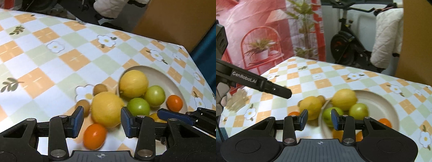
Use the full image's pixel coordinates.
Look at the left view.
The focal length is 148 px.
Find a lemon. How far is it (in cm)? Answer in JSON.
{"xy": [133, 84], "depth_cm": 27.8}
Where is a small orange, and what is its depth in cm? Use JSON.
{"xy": [174, 103], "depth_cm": 30.5}
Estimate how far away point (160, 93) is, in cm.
28.6
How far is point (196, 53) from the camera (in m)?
0.638
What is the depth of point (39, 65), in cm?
29.1
